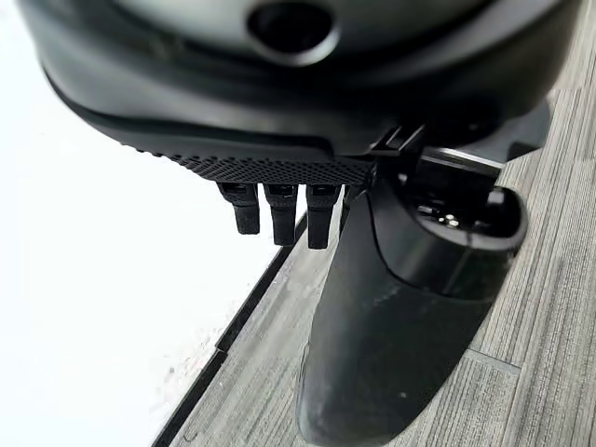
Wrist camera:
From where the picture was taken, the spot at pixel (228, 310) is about 61cm away.
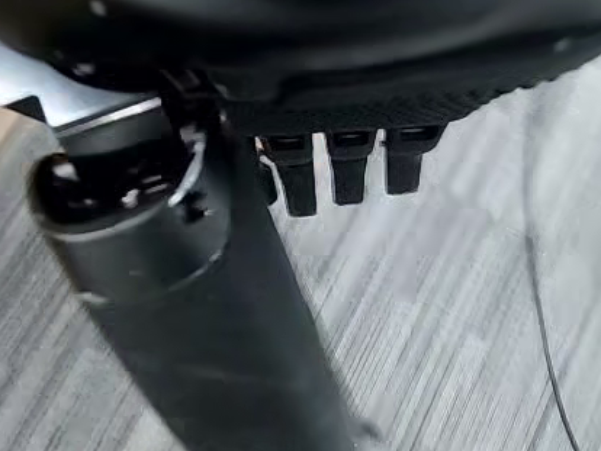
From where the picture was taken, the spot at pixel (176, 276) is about 7cm away.
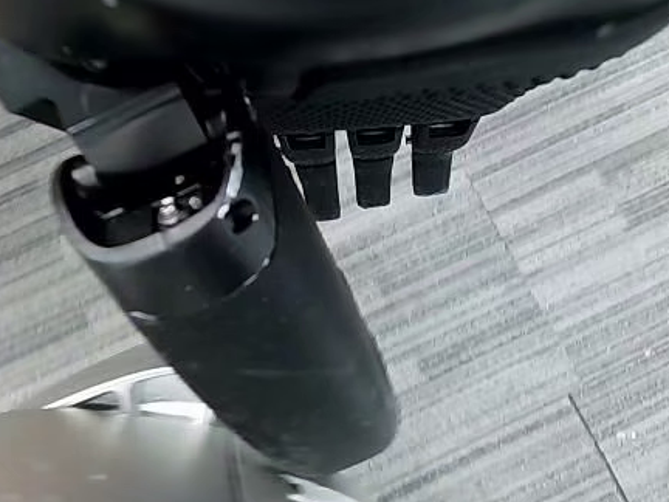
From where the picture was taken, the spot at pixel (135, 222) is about 6cm away.
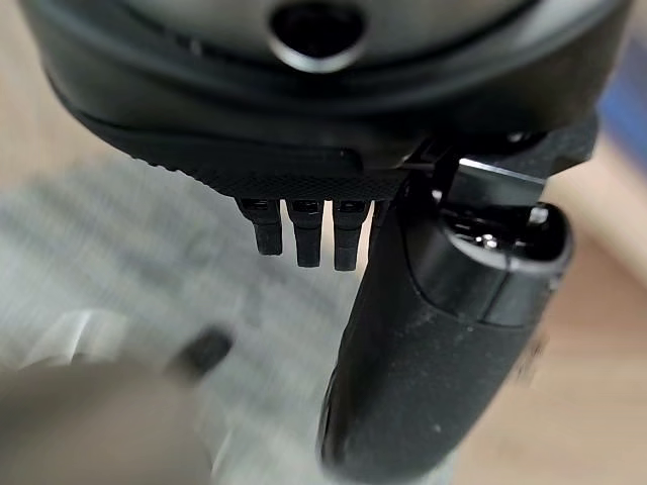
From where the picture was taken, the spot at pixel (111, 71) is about 5cm away.
